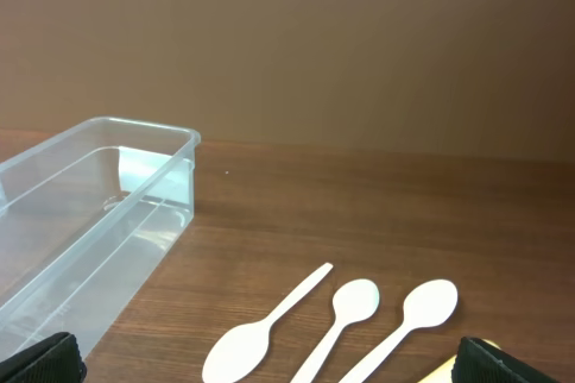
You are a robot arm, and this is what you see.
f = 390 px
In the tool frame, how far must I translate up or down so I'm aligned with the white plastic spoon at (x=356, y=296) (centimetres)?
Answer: 14.5 cm down
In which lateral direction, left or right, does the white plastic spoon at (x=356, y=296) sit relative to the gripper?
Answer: right
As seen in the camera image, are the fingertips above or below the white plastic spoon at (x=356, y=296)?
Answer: below
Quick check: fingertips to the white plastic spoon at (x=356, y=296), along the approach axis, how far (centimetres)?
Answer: 21.8 cm
